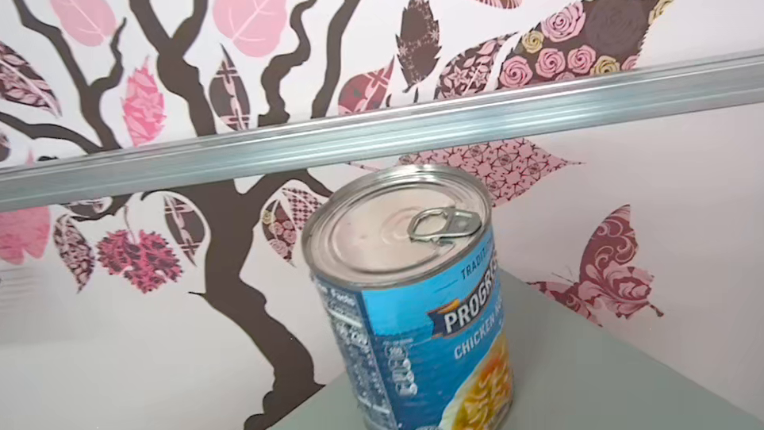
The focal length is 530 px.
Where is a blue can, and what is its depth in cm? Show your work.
Position in the image: (422, 332)
Endpoints: (331, 324), (502, 304)
Size in pixels = √((502 - 331)² + (324 - 304)²) = 172 px
Actual size ≈ 7.5 cm
Depth = focal length × actual size / size in pixels = 530 × 7.5 / 172 = 23.1 cm
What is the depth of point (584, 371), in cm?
28.8
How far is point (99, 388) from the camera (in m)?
0.658
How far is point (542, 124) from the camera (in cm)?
41.3
